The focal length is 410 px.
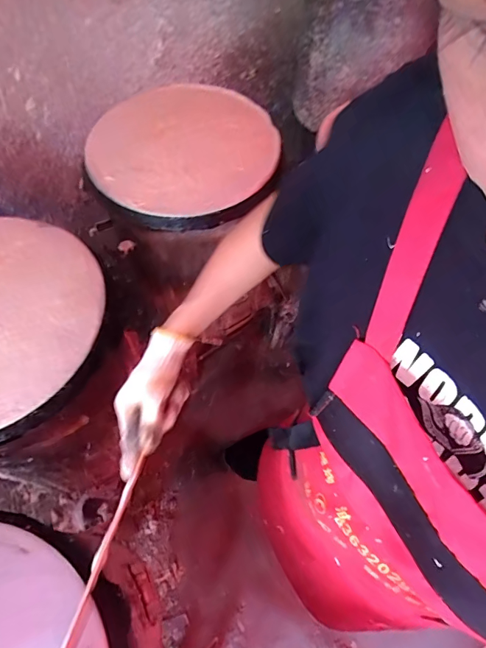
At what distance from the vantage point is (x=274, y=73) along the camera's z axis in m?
1.520

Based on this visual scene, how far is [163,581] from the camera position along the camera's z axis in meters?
1.172

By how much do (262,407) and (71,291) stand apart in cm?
101.0

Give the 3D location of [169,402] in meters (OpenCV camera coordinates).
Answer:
(-0.090, 0.096, 0.505)

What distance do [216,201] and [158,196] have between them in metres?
0.108

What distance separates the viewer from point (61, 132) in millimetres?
1294

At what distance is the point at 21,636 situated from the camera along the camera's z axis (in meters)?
0.437

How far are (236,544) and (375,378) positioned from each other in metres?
1.194

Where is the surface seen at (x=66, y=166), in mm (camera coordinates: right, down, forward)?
(-591, -530, 1378)

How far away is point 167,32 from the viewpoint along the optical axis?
4.078 ft

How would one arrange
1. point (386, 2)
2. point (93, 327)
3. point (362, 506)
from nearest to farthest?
point (362, 506) → point (93, 327) → point (386, 2)

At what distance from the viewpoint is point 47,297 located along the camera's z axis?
609mm

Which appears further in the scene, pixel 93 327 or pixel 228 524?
pixel 228 524

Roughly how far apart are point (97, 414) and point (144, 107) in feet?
2.108

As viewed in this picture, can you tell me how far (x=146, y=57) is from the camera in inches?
48.98

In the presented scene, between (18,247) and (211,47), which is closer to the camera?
(18,247)

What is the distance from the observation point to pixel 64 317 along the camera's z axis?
0.601m

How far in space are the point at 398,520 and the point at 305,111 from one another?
1.385 m

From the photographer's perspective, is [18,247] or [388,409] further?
[18,247]

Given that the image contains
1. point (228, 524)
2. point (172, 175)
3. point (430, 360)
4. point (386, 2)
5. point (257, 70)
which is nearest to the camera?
point (430, 360)

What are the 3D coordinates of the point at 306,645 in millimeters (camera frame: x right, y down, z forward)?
(176, 887, 1134)

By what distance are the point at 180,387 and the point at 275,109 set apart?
1.417m

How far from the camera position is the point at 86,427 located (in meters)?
0.690
